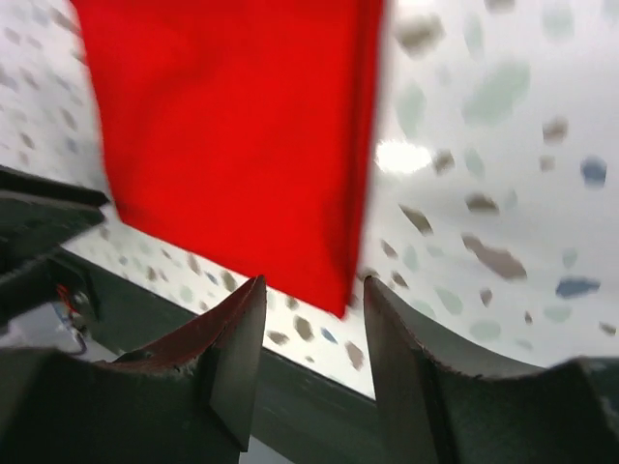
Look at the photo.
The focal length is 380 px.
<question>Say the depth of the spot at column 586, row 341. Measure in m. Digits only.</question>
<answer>0.163</answer>
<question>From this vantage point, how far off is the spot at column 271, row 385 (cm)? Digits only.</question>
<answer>30.8</answer>
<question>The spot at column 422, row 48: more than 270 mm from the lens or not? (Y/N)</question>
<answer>N</answer>
